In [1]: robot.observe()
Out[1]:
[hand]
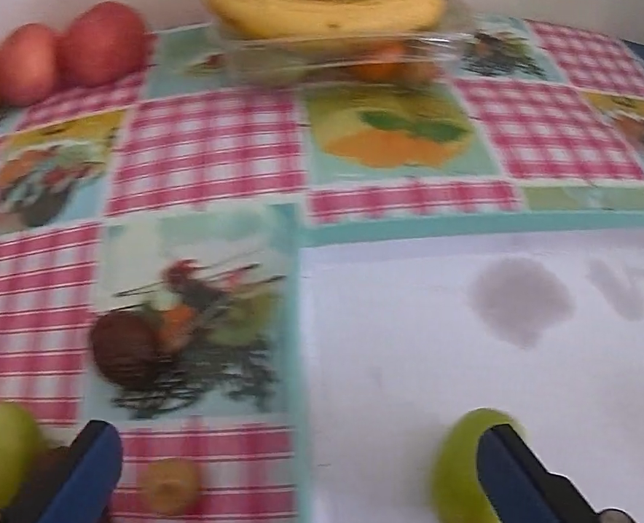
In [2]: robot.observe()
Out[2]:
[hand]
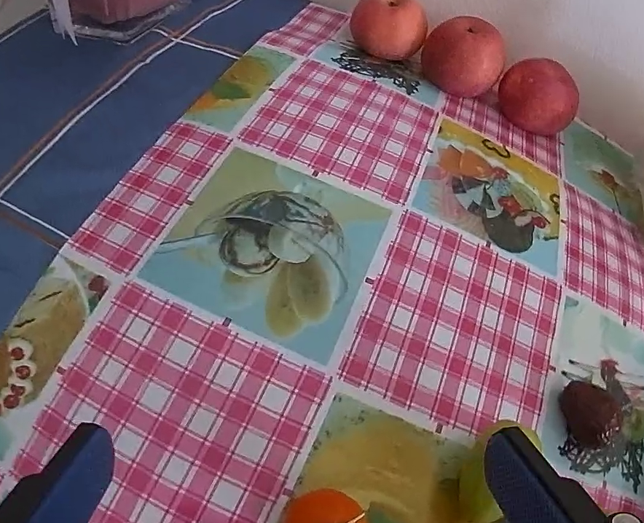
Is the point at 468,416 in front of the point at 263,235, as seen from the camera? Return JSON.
{"result": true}
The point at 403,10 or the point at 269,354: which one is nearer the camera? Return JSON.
{"result": "point at 269,354"}
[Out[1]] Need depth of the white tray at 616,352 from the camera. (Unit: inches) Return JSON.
{"result_in": 7.5}
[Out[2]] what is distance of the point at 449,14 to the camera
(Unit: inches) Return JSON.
{"result_in": 15.7}
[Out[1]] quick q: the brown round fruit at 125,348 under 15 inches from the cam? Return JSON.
{"result": true}
